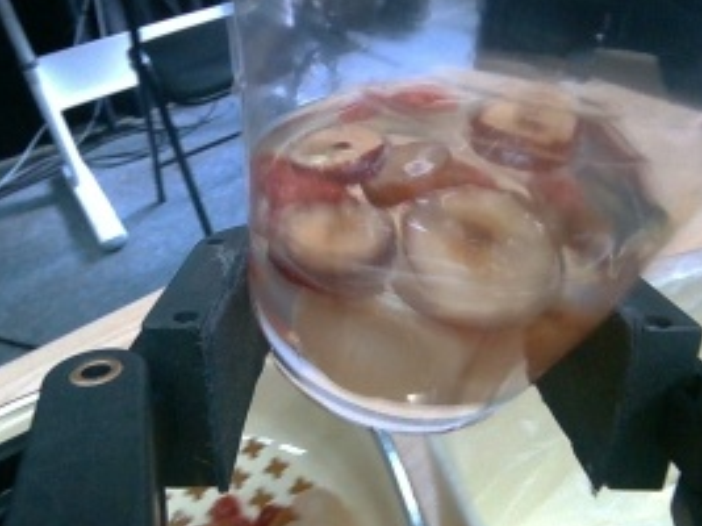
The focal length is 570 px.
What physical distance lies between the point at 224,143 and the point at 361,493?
5.961ft

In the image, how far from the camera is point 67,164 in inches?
65.53

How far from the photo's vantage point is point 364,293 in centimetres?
7.9

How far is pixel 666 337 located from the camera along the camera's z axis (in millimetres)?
76

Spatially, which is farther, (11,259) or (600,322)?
(11,259)

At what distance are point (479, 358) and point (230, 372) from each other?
3.6 centimetres

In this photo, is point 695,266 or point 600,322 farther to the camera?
point 695,266

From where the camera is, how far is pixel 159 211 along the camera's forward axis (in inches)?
63.74

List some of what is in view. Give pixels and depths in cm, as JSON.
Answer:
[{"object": "bowl", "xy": [311, 495], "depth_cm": 16.1}]

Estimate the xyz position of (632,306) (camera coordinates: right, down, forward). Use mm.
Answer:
(40, 6, 81)

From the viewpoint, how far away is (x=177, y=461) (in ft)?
0.266

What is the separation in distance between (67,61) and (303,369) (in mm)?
1749

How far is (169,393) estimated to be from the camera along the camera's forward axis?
77 mm

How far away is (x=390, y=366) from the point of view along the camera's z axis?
8.3 cm

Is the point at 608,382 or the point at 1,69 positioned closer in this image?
the point at 608,382

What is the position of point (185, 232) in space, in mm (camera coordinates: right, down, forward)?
(-449, -82, 1535)

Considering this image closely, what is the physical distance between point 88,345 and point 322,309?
0.344 metres

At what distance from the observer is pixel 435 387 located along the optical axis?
0.085m
